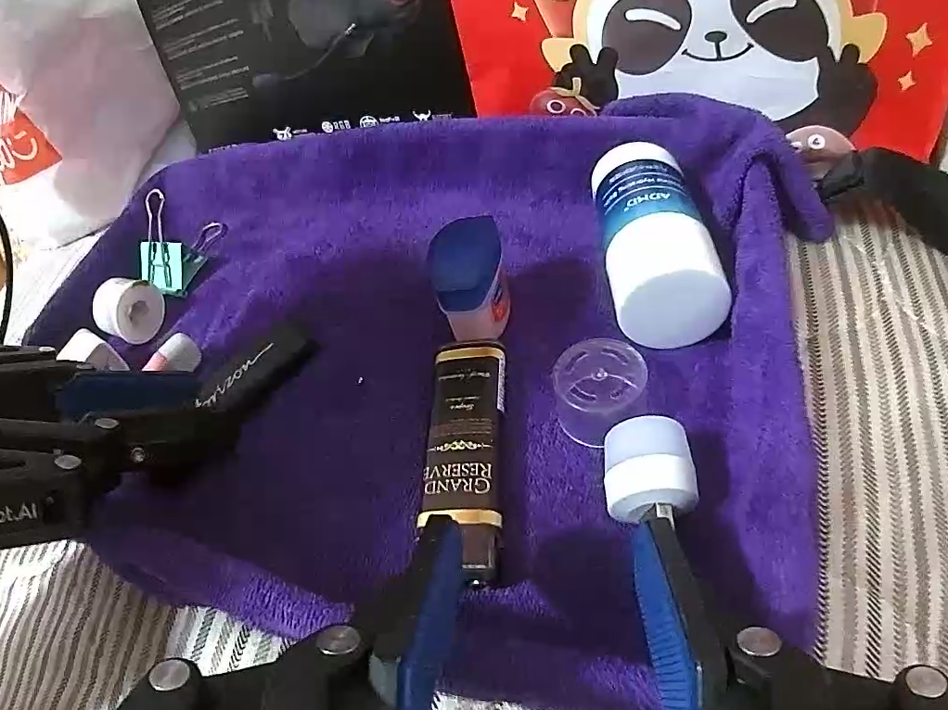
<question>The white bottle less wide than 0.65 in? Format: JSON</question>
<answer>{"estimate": false}</answer>
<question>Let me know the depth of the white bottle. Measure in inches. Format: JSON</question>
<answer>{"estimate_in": 6.3}</answer>
